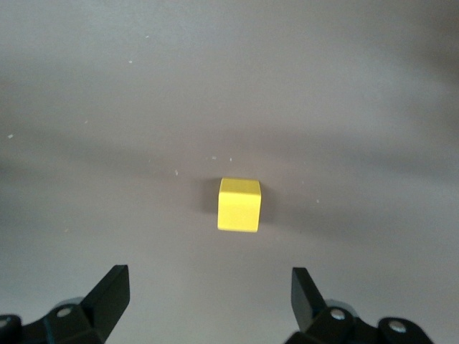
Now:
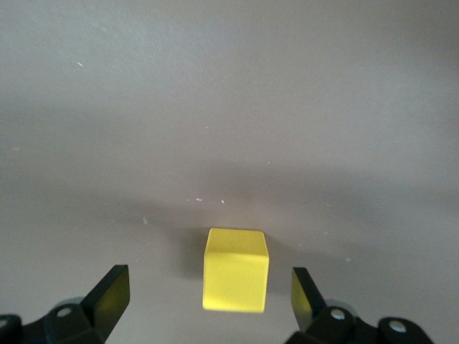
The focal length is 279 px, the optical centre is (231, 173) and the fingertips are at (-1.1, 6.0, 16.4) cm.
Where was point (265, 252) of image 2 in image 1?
[259, 192]
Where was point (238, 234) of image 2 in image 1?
[241, 182]
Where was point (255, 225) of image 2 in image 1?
[254, 176]
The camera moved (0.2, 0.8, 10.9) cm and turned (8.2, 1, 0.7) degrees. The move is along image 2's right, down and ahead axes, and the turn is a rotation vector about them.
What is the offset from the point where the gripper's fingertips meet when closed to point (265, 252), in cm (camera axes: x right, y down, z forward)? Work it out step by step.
Match in image 1: (259, 192)
Lens distortion: small
With the camera's turn undone = (259, 192) rotated by (-8.2, -1, -0.7) degrees = (255, 232)
Parallax in y = 232 - 252 = -20 px
Pixels from centre = 232 - 173 = 59 px
Depth = (focal length · move down - pixels from centre · move ahead) / parallax = (279 · 0.8 - 59 · 10.9) / (-20) = (223.2 - 643.1) / (-20) = -419.9 / (-20) = 21.0 cm
Right of the camera = (x - centre x) · depth / focal length = (265 - 231) · 21.0 / 279 = 2.6 cm
Down from the camera = (y - centre y) · depth / focal length = (252 - 173) · 21.0 / 279 = 5.9 cm
Offset = (right, down, depth) - fingertips = (2.6, 5.9, 21.0) - (-1.1, 6.0, 16.4) = (3.7, -0.1, 4.6) cm
Is that point where the fingertips would close? no
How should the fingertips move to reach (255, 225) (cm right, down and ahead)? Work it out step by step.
Match in image 1: (254, 176)
Lens distortion: small
With the camera's turn undone = (254, 176) rotated by (-8.2, -1, -0.7) degrees = (250, 216)
Parallax in y = 216 - 225 = -9 px, too small to triangulate
Depth ≈ 25.3 cm
Right of the camera = (x - centre x) · depth / focal length = (255 - 231) · 25.3 / 279 = 2.2 cm
Down from the camera = (y - centre y) · depth / focal length = (225 - 173) · 25.3 / 279 = 4.7 cm
Offset = (right, down, depth) - fingertips = (2.2, 4.7, 25.3) - (-1.1, 6.0, 16.4) = (3.3, -1.3, 8.9) cm
Is that point where the fingertips would close? no
